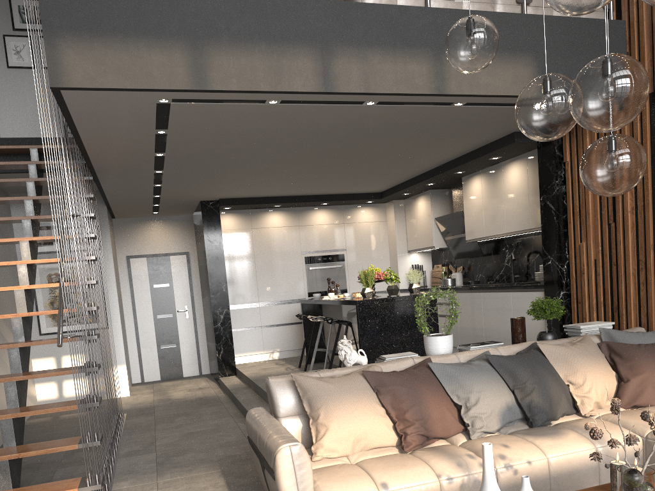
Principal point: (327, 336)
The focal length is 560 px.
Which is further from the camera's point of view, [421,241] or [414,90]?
[421,241]

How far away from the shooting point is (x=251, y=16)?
3621 millimetres

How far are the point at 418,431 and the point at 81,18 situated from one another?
3138 mm

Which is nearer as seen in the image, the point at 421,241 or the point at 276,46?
the point at 276,46

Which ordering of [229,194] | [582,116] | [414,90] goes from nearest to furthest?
[582,116] < [414,90] < [229,194]

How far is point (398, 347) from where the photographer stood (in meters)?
5.83

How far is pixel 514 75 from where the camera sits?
4238 millimetres

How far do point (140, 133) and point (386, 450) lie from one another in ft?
10.2

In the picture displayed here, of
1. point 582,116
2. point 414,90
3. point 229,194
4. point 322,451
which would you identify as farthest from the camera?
point 229,194

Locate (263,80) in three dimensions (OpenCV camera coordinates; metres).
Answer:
(-0.42, -1.68, 3.67)

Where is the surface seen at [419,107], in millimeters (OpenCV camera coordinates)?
(711, -1778, 4334)

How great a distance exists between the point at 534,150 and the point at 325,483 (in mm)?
4606

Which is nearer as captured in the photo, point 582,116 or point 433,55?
point 582,116

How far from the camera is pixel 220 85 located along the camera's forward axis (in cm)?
359

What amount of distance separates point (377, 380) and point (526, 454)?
36.0 inches

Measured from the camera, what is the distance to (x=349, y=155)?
228 inches

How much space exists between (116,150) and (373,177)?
3402 millimetres

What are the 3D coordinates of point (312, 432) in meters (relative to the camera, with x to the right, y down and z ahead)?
(-0.09, 0.55, 3.19)

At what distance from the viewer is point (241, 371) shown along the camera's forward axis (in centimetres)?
769

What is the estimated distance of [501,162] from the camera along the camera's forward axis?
6.37 metres

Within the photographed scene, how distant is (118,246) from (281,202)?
9.24ft

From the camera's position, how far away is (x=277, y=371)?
24.3 feet

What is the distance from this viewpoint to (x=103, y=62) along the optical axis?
11.1 feet
